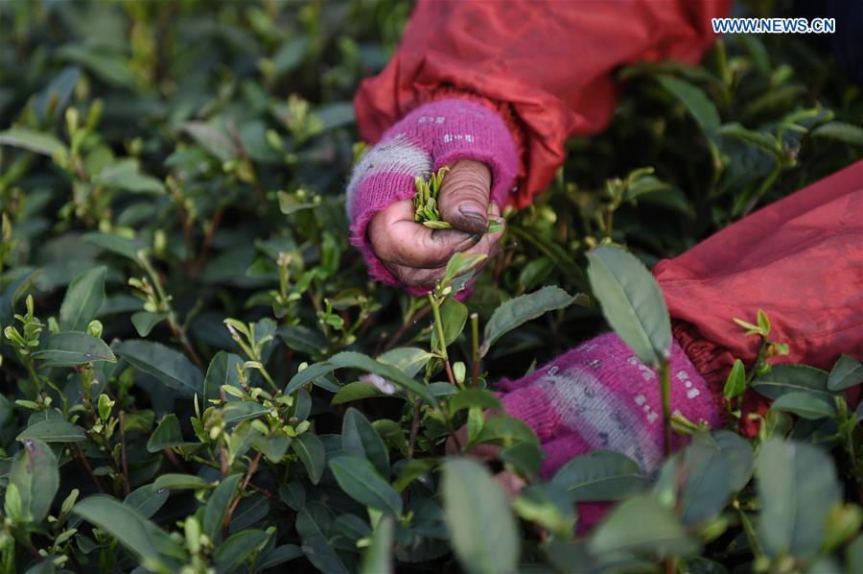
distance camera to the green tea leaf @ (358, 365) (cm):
58.7
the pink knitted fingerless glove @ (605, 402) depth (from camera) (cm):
64.4
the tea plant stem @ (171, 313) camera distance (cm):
73.9
